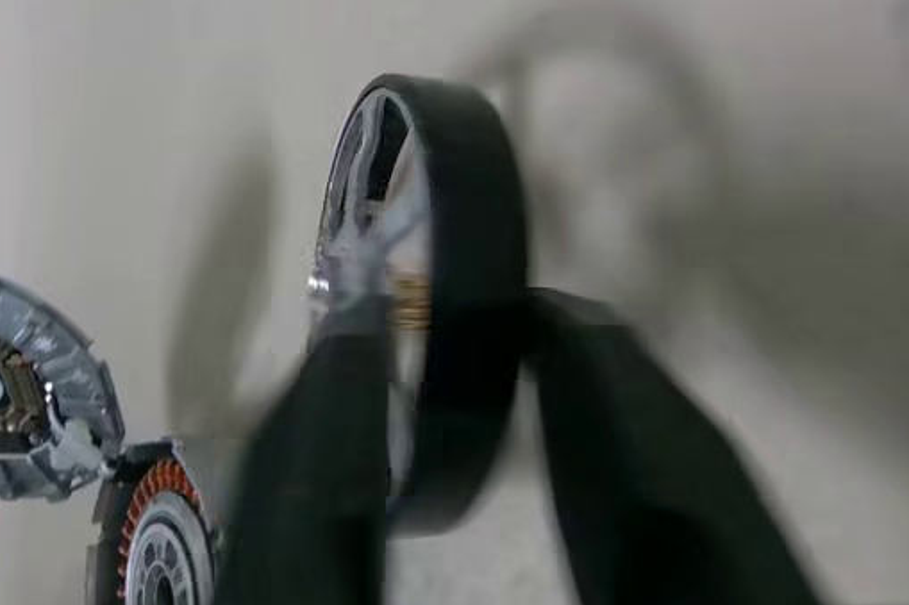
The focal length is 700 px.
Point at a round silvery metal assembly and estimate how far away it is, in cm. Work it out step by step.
Pixel: (424, 204)
Endpoints: (397, 521), (435, 80)
Apparent size = √((435 − 397)² + (521 − 80)²) = 443 px
True size ≈ 6.9 cm
Distance from the camera = focal length × true size ÷ apparent size = 700 × 6.9 ÷ 443 = 10.9 cm
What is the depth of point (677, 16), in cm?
13.2
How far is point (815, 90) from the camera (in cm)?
11.3
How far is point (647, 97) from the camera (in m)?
0.134
